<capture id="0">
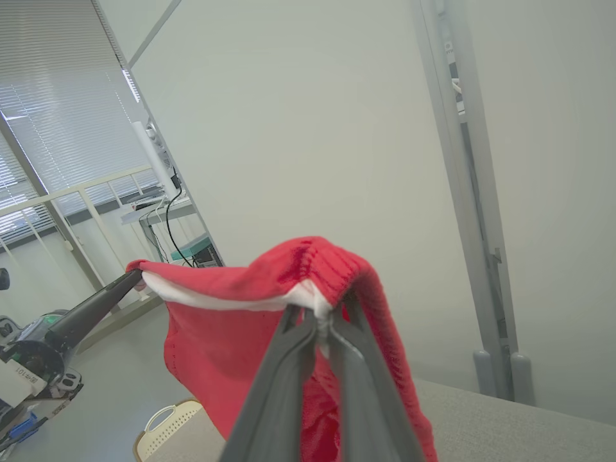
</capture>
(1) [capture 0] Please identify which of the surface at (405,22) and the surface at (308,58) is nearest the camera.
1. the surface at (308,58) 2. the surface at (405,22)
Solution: 2
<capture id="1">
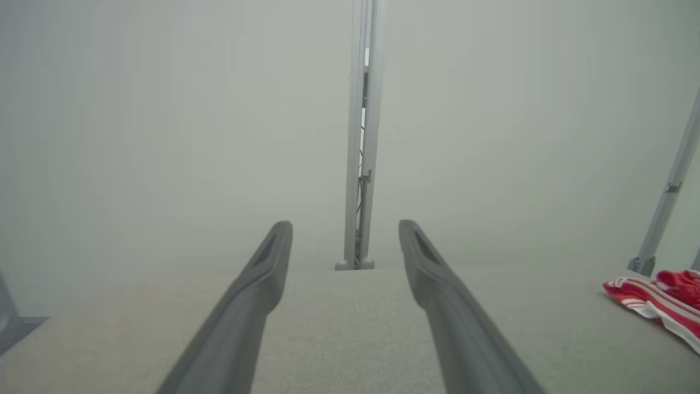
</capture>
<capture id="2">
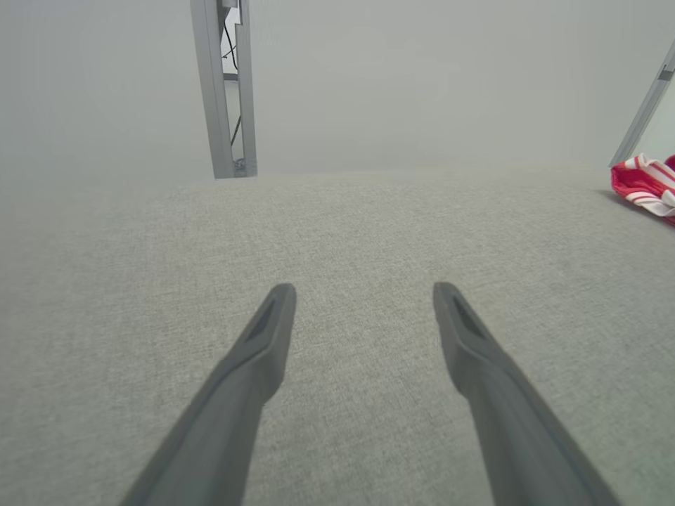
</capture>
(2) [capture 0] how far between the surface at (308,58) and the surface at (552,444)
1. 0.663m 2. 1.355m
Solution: 1
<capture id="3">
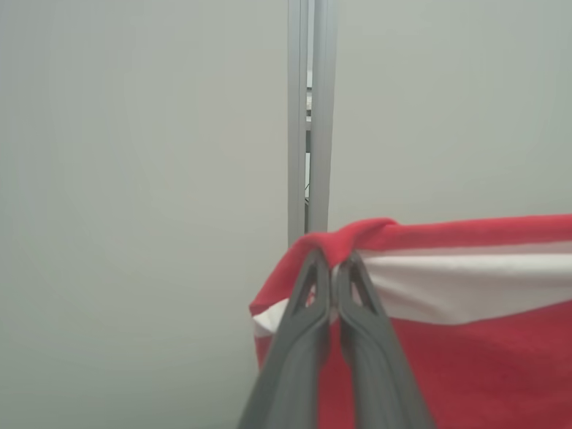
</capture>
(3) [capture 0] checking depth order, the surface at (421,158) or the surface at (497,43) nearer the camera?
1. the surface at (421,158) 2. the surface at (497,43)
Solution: 2
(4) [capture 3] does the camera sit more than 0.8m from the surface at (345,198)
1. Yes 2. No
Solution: 2
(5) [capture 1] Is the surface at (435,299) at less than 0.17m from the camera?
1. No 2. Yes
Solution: 2
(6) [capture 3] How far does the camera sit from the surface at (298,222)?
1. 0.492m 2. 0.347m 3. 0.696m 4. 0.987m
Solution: 1
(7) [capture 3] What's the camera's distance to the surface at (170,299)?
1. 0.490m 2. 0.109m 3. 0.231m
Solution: 1
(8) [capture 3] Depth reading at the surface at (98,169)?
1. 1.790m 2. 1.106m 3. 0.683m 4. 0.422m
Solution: 4
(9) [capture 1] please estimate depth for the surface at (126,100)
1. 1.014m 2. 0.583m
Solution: 2
